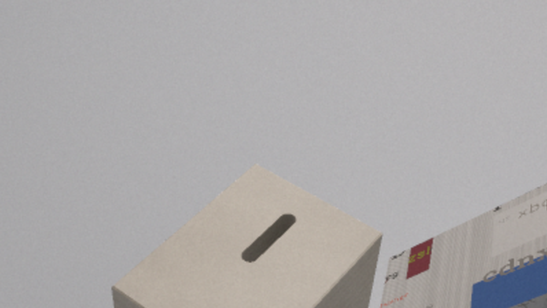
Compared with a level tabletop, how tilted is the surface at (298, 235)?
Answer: 0°
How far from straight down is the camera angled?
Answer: 48°
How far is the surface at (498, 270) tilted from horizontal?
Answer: 49°
